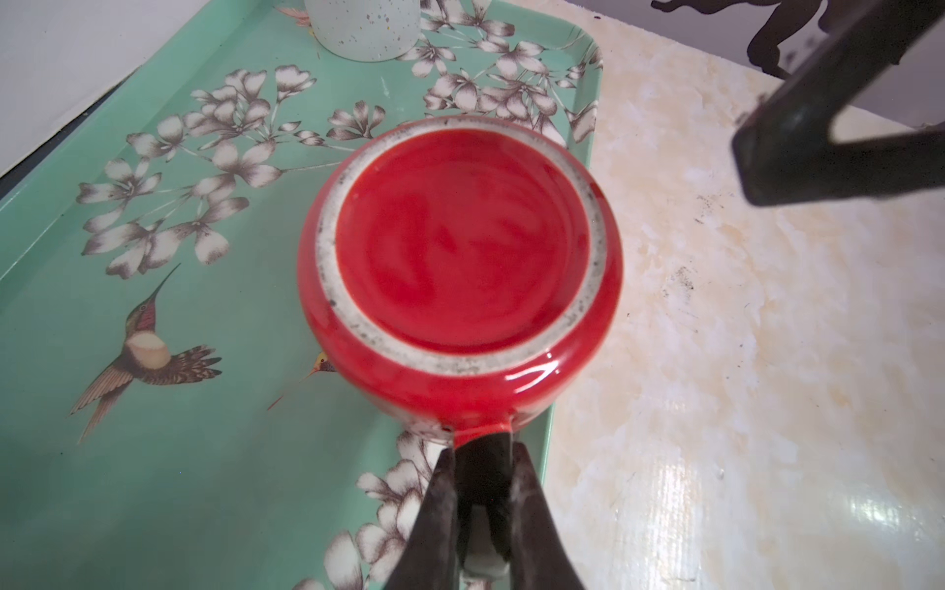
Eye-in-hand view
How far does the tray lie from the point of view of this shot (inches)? 5.9
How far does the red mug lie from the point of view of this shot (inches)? 3.2
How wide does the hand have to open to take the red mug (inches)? 2.9
